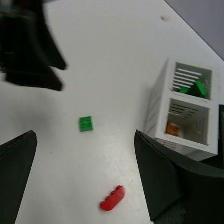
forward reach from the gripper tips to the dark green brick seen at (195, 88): 20 cm.
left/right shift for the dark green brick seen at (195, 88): 22 cm right.
